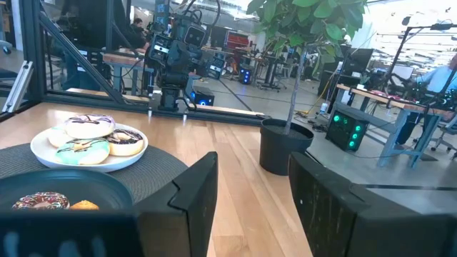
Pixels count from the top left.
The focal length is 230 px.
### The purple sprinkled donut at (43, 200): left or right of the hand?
Left.

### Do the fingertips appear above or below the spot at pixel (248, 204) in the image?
Above.

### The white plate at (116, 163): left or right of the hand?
Left.

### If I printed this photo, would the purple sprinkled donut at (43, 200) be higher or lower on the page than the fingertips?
Lower.

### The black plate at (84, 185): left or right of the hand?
Left.

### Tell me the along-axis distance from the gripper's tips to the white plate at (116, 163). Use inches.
10 in.

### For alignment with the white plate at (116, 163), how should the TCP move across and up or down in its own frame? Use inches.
8 in left, 5 in down.

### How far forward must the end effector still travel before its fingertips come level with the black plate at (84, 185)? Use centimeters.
18 cm.

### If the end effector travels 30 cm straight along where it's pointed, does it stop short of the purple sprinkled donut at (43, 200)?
Nope.

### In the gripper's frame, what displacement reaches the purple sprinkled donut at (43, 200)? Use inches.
8 in left, 4 in down, 4 in forward.

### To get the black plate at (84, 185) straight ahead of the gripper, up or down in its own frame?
Down.

